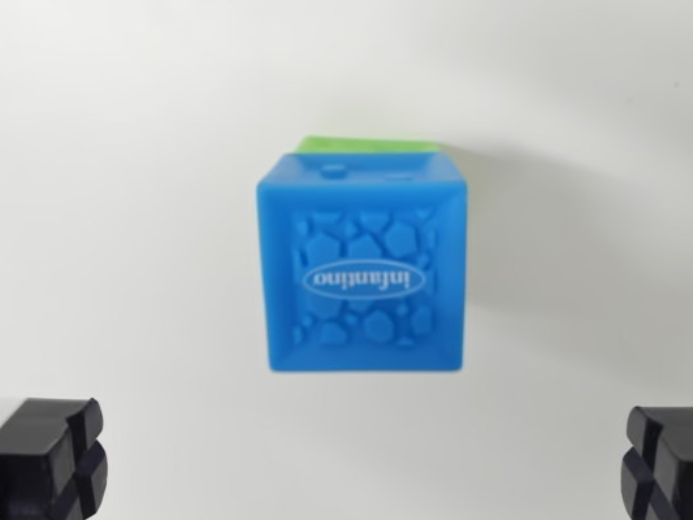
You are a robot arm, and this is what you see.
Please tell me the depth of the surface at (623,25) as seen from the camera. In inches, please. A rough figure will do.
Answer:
The depth is 10 in.
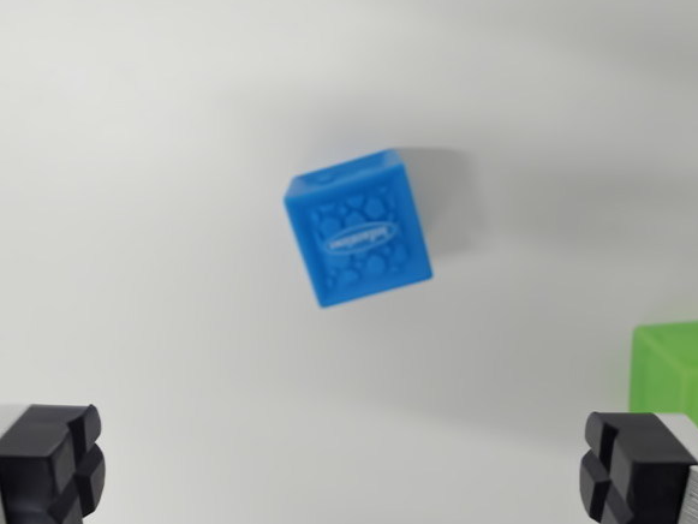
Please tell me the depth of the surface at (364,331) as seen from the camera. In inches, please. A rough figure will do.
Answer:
The depth is 13 in.
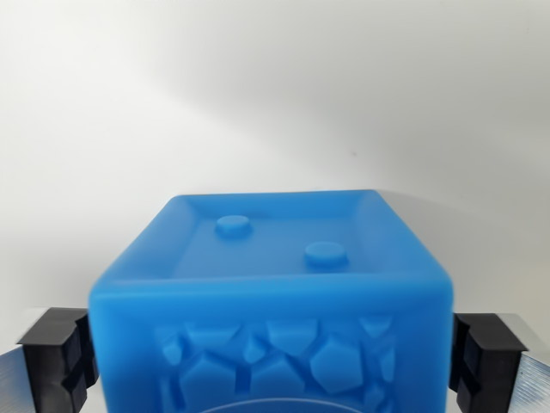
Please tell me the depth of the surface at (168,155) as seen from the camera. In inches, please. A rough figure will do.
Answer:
The depth is 4 in.
